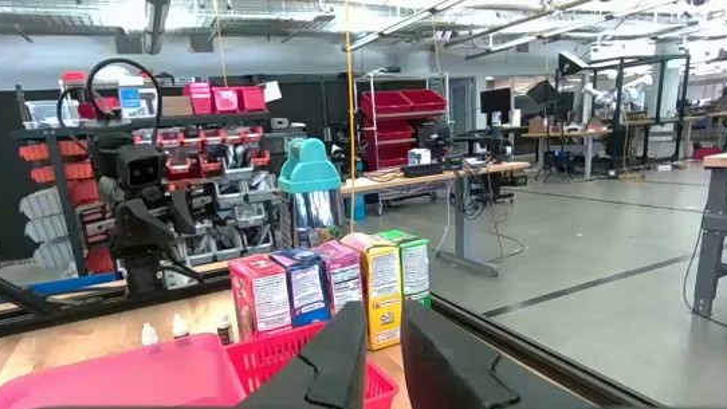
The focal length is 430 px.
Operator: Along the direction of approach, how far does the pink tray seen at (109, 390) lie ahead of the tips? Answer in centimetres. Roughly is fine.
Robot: 24 centimetres.
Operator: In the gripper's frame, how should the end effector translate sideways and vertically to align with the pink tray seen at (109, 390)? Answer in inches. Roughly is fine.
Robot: Left: 9 inches, down: 9 inches.
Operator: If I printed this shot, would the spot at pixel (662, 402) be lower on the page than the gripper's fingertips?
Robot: Yes.
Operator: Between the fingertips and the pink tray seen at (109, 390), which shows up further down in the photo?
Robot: The pink tray seen at (109, 390).
